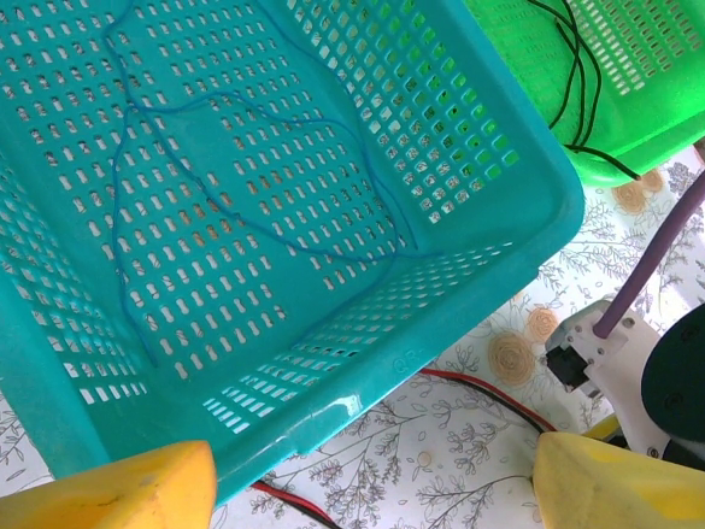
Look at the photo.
Tell me how much farther the gripper must advance to line up with the teal basket near 374,360.
(A) 82 mm
(B) 49 mm
Answer: (A)
